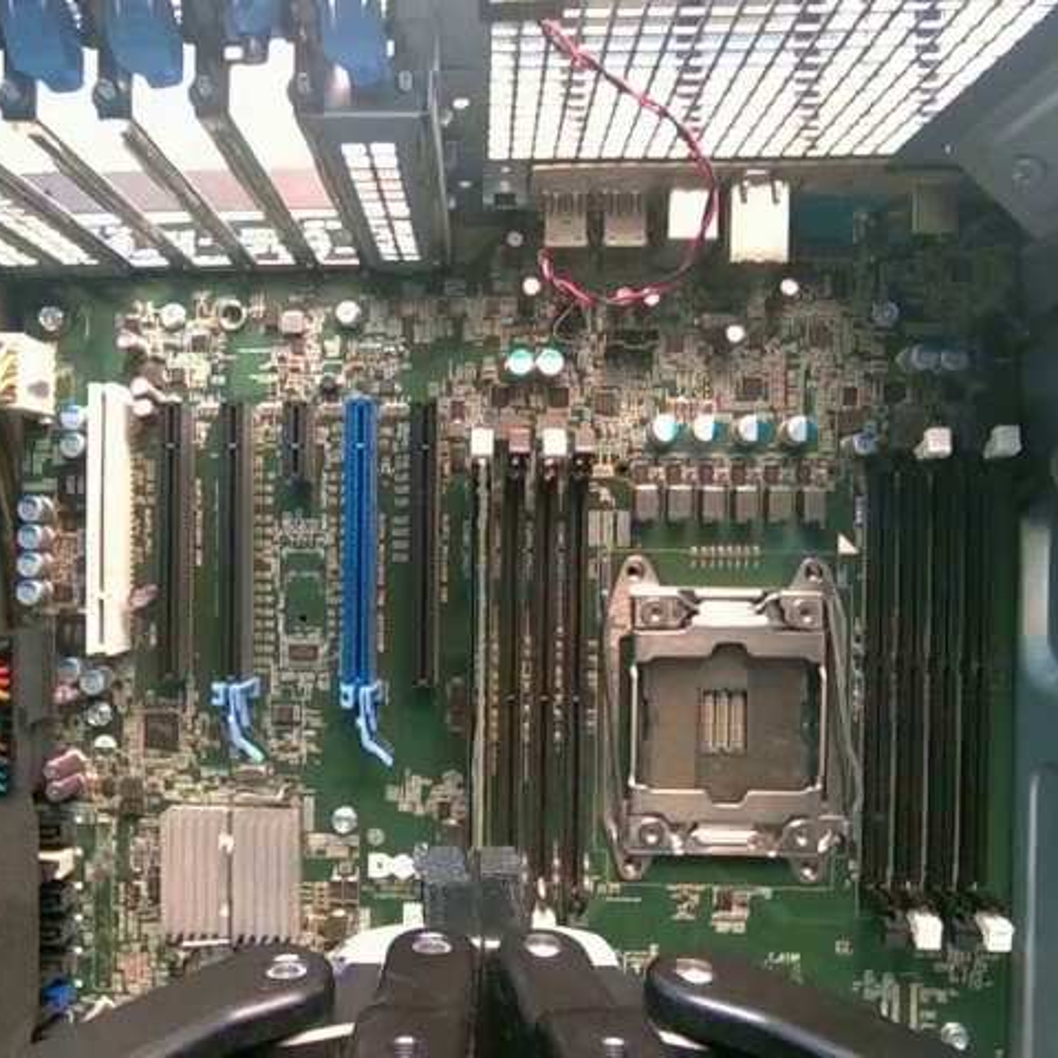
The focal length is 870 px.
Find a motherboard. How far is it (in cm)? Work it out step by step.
Pixel: (408, 640)
Edge pixels: (33, 620), (1011, 632)
Span in pixels = √((1011 - 33)² + (632 - 620)²) = 978 px
True span ≈ 31.8 cm
Distance = focal length × true span / span in pixels = 870 × 31.8 / 978 = 28.3 cm
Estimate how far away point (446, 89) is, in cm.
20.3
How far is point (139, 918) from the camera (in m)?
0.29
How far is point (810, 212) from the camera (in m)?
0.27
